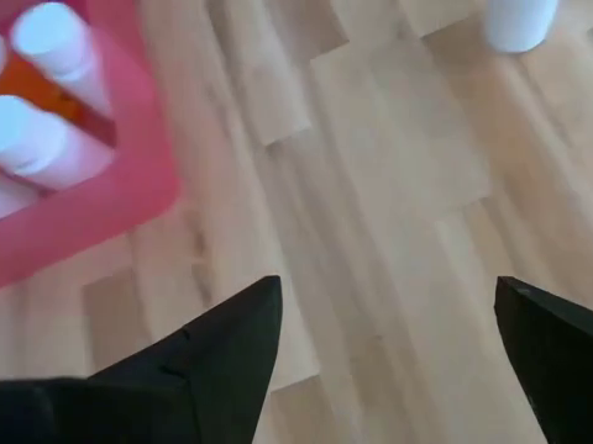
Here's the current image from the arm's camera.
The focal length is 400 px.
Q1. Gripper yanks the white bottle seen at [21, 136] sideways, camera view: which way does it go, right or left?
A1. Right.

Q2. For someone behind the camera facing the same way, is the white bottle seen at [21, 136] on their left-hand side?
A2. Yes.

